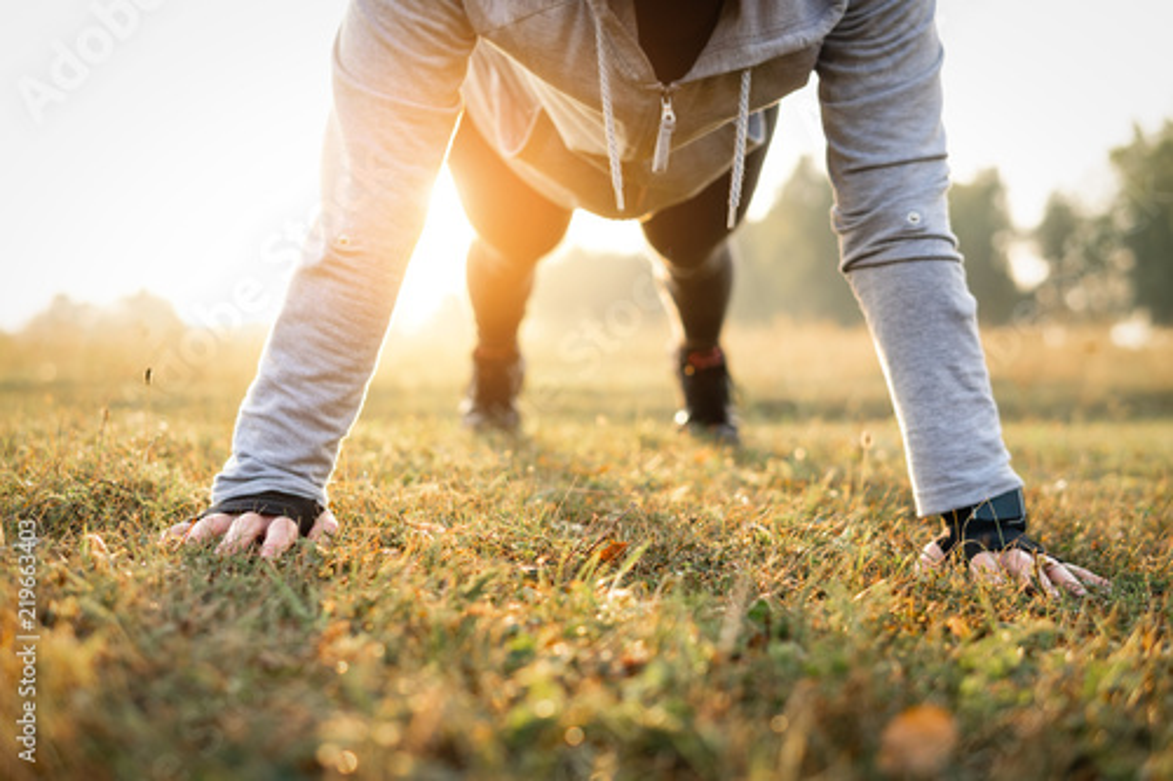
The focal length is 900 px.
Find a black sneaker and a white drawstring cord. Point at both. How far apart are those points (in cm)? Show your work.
Black sneaker: pixel (707, 395), depth ≈ 138.8 cm
White drawstring cord: pixel (608, 116), depth ≈ 79.9 cm
Difference in the image plane ≈ 30.0 cm
Depth difference = 138.8 - 79.9 = 58.9 cm
Straight-line distance = sqrt(difference in the image plane^2 + depth difference^2) = sqrt(30.0^2 + 58.9^2) = 66.1 cm
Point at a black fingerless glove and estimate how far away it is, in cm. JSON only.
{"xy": [270, 507], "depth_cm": 70.9}
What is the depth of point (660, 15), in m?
0.760
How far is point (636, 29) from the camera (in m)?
0.760
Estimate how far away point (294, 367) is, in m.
0.734
